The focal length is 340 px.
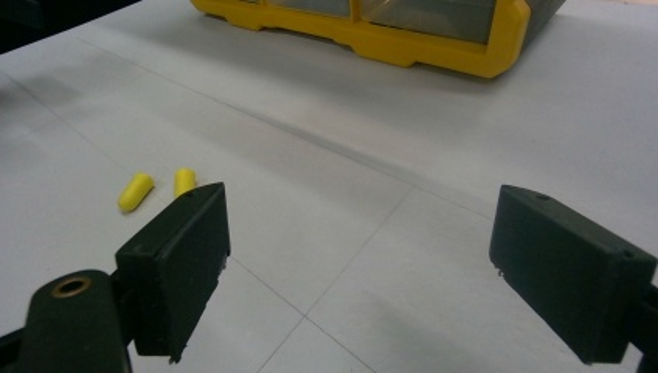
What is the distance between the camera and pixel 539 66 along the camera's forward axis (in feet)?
0.848

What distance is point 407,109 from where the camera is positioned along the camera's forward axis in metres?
0.242

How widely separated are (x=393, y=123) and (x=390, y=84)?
50mm

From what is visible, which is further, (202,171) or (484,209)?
(202,171)

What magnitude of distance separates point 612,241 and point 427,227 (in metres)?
0.107

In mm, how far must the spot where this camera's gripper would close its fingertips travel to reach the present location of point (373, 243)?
64

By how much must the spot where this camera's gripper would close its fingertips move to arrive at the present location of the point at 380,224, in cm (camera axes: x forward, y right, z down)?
(6.6, 1.9, 1.4)

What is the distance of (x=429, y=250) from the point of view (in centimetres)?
16.4

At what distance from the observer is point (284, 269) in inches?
6.60

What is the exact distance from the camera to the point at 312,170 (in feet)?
0.700

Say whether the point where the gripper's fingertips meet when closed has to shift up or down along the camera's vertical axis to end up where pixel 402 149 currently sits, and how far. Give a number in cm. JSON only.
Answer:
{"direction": "up", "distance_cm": 2.9}

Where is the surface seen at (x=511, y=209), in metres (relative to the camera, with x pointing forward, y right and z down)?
(0.088, 0.048, 0.006)

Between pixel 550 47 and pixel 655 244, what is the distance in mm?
189

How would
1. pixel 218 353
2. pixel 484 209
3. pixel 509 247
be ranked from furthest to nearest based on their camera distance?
pixel 484 209 > pixel 218 353 > pixel 509 247

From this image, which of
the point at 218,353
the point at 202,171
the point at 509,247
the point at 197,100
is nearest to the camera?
the point at 509,247

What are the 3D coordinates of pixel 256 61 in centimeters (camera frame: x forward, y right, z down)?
(32.7, -7.0, -12.1)

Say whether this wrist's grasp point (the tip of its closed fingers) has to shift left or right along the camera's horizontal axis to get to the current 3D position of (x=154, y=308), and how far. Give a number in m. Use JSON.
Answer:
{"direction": "left", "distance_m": 0.043}

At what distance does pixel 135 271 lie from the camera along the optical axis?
0.063 meters

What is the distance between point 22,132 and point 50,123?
0.022m

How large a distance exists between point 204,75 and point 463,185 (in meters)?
0.258

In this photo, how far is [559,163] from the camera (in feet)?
0.624

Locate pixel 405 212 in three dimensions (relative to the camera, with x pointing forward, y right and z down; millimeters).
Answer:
(182, 42, 14)

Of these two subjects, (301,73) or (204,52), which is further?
(204,52)

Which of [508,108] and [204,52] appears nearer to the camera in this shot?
[508,108]

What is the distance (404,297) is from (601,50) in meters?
0.263

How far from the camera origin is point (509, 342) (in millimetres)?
133

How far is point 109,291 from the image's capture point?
60mm
